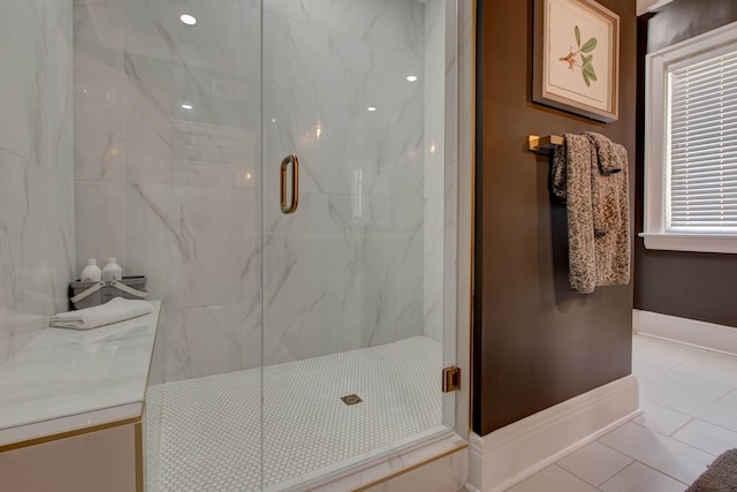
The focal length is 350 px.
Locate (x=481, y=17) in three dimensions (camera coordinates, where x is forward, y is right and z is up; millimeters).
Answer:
(1229, 397, 798)

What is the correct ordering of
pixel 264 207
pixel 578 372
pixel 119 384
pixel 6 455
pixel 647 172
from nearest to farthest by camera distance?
pixel 6 455
pixel 119 384
pixel 578 372
pixel 264 207
pixel 647 172

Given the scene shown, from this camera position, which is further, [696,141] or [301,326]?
[696,141]

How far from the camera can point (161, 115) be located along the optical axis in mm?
1844

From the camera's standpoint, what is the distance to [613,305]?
5.58ft

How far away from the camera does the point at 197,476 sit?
122cm

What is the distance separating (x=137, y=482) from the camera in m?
0.63

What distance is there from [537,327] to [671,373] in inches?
61.9

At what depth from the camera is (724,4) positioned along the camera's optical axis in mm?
2447

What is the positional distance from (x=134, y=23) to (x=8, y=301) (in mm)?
1537

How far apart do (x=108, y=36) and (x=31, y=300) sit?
4.47ft

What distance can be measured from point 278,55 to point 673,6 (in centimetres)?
304

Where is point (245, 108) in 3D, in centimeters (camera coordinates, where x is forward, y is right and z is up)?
(201, -70, 78)

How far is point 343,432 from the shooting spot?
4.78 ft

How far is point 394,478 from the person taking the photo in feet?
3.73

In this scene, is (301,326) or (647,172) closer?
(301,326)

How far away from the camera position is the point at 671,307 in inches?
111

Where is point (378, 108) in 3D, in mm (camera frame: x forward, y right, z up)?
(2408, 67, 940)

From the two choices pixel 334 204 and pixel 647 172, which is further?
pixel 647 172

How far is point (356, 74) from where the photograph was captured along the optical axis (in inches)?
91.6

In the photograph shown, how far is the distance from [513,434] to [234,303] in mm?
1544

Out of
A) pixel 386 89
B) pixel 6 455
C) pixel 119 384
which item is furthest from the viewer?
pixel 386 89

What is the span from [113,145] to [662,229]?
12.6 feet
